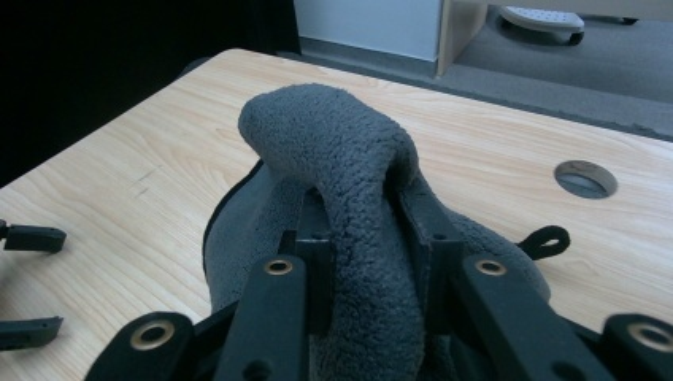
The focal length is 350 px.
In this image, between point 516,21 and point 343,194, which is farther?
point 516,21

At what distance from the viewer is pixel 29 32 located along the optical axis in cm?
98.2

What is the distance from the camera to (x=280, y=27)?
1524 millimetres

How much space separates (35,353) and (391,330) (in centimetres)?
31.6

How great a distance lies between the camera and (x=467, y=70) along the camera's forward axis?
60.56 inches

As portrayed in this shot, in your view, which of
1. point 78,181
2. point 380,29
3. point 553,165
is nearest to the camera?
point 553,165

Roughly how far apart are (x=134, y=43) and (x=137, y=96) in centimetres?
20.4

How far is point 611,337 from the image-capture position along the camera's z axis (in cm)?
5.6

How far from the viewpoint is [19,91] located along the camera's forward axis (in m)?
1.009

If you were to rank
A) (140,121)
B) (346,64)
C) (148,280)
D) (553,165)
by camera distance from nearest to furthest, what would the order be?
1. (148,280)
2. (553,165)
3. (140,121)
4. (346,64)

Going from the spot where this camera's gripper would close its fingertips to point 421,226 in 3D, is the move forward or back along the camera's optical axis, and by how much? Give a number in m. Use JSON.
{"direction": "back", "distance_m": 0.032}

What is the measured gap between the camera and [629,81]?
134.2 cm

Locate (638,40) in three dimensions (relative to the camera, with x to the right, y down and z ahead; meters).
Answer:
(1.349, -0.666, 1.528)

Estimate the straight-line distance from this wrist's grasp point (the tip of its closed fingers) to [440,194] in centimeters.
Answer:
22.6

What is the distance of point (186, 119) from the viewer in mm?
456

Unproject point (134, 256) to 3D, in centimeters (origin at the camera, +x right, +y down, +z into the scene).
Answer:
(-18.3, 6.0, 31.2)

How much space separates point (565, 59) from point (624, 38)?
0.326m

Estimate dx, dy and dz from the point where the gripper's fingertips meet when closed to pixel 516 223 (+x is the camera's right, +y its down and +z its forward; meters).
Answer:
(0.143, 0.021, 0.176)

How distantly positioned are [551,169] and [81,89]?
1.393 metres

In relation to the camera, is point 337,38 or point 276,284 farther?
point 337,38

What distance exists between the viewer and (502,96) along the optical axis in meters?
1.380

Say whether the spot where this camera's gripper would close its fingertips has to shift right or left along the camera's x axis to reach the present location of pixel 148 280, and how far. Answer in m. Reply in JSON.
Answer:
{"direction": "left", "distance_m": 0.169}

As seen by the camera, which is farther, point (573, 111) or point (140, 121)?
point (573, 111)

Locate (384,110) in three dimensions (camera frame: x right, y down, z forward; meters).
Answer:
(0.060, -0.097, 0.421)

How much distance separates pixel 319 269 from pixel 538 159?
13.06 inches

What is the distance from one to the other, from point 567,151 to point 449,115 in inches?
4.88

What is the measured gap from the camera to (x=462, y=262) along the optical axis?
0.233 ft
